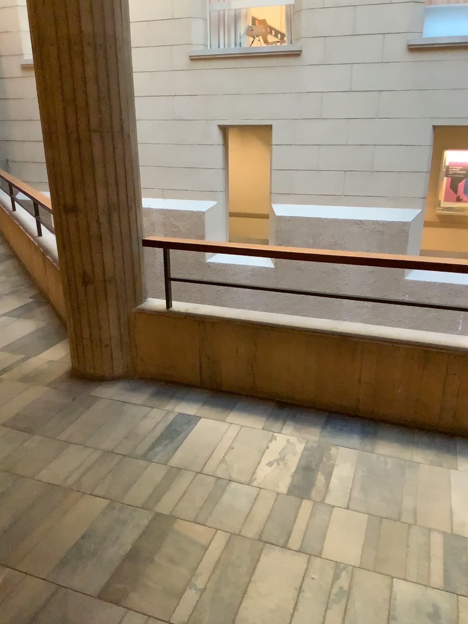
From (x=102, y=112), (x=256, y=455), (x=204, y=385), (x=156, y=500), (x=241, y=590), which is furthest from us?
(x=204, y=385)

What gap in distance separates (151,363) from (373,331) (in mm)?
1427

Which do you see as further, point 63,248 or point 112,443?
point 63,248

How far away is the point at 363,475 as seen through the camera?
246cm

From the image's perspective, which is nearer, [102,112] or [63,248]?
[102,112]

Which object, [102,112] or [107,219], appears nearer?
[102,112]

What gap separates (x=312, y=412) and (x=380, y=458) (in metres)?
0.53

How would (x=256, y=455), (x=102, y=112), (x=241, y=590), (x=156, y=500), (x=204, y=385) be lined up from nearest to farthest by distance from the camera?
(x=241, y=590), (x=156, y=500), (x=256, y=455), (x=102, y=112), (x=204, y=385)

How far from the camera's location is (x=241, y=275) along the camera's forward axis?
3.12 meters

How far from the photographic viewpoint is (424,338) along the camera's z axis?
2713 millimetres

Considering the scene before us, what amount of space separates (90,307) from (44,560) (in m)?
1.53

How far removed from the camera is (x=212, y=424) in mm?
2891

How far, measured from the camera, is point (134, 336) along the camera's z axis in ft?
11.0

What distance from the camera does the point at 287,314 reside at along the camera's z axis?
10.0ft

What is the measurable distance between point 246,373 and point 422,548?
1.41m

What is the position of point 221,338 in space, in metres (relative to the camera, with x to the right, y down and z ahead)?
(-0.07, 0.20, 3.14)

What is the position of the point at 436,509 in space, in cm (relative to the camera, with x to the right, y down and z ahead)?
(88, 88, 224)

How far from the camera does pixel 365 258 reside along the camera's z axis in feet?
9.11

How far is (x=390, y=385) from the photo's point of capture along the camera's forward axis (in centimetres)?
286

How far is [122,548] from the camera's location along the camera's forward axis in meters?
2.04

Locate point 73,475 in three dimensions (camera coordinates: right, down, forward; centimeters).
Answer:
(-76, 81, 246)

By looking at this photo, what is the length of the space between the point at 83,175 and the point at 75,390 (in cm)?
131

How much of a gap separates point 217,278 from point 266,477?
4.08 feet
